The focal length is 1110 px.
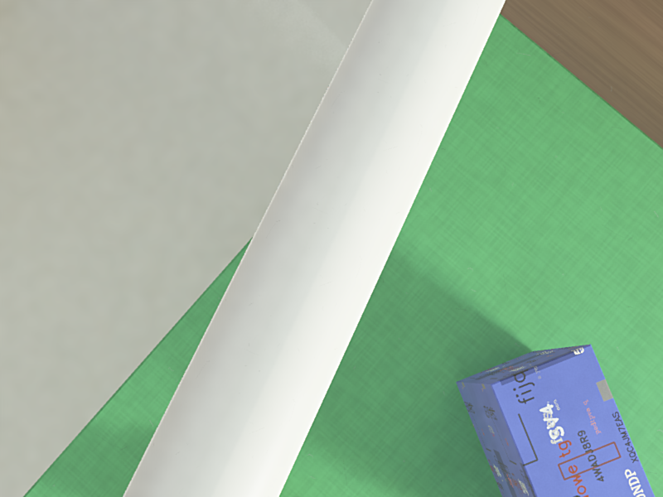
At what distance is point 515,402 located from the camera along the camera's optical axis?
0.66 m

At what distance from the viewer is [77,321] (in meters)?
1.74

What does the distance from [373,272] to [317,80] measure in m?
1.37

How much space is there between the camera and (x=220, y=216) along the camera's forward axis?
1.75 metres

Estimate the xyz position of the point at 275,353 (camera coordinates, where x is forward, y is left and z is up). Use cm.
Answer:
(40.6, 2.0, -3.8)

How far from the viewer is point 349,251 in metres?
0.42

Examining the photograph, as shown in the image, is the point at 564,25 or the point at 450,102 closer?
the point at 450,102

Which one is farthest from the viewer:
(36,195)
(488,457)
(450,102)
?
(36,195)

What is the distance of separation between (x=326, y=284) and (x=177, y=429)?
0.08 meters

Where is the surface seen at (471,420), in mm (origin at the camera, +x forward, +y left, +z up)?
(856, -107, -132)

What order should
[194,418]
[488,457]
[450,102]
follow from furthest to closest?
[488,457], [450,102], [194,418]

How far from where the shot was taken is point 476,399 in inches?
30.17

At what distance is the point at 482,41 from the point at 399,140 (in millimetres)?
68

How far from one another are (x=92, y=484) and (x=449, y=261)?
32.5cm

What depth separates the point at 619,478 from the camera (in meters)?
0.65

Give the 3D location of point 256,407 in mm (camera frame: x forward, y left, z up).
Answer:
(400, 27, -57)

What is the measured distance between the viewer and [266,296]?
41.4 centimetres

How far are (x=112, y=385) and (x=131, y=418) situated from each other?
0.89m

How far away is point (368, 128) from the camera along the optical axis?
435mm

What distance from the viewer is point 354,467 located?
0.85 m

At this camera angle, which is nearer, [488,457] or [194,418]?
[194,418]

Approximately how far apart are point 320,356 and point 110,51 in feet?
4.78
